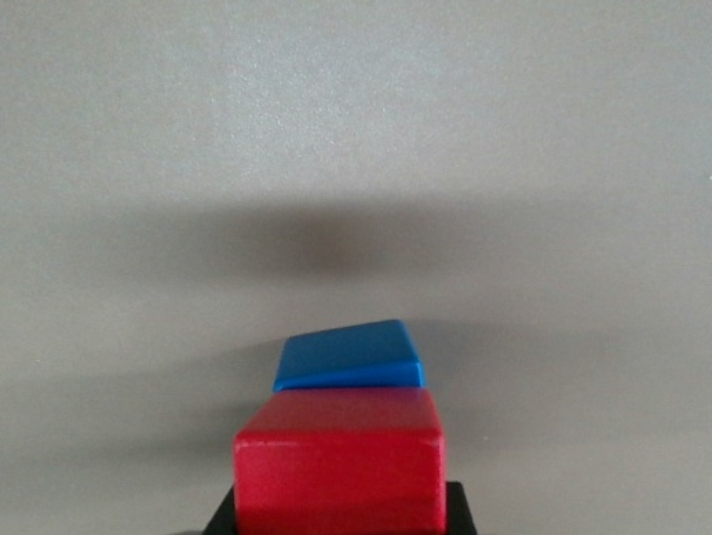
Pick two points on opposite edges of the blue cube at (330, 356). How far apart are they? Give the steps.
Real size ≈ 5.0 cm
Endpoints: (281, 358), (418, 353)
Apparent size = sqrt((418 - 281)^2 + (358 - 353)^2) = 137 px
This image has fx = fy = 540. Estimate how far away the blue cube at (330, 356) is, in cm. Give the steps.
Distance from the camera = focal length * real size / apparent size = 540 * 5.0 / 137 = 19.7 cm
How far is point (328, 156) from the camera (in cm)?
20.0
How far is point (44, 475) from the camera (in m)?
0.222
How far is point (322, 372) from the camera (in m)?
0.175
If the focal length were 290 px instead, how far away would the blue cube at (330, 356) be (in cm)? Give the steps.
Distance from the camera = focal length * real size / apparent size = 290 * 5.0 / 137 = 10.6 cm
